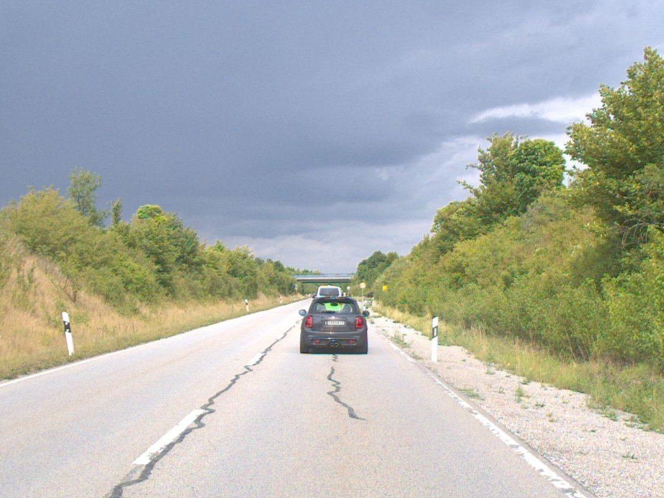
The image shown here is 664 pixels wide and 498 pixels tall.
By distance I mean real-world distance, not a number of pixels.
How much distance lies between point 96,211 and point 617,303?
3760cm

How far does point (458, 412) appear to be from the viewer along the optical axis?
12.6m

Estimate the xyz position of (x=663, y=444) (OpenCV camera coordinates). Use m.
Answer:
(3.78, 2.12, 10.95)

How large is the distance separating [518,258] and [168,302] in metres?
26.5

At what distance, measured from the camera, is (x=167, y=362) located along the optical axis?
70.3 ft

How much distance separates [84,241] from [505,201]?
2461 cm

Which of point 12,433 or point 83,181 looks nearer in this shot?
point 12,433

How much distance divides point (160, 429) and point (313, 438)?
74.3 inches

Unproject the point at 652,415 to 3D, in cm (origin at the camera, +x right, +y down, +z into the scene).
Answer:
(465, 231, 1397)

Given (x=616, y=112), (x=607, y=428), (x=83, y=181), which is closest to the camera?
(x=607, y=428)

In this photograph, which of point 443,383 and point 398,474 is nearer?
point 398,474

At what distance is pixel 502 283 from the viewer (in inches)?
1418

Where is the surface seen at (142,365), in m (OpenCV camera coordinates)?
(-3.91, 2.30, 20.15)

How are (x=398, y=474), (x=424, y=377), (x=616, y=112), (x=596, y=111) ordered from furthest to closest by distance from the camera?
(x=596, y=111), (x=616, y=112), (x=424, y=377), (x=398, y=474)

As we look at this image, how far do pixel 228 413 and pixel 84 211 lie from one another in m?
42.2

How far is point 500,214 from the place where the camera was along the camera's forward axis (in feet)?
192

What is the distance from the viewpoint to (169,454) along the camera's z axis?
30.0 ft

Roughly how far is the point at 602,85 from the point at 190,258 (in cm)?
5795

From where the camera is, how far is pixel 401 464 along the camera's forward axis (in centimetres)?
872

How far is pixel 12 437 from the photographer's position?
1028cm

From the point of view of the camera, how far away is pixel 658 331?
17.2m

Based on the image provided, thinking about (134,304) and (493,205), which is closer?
(134,304)

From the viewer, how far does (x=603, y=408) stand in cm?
1496
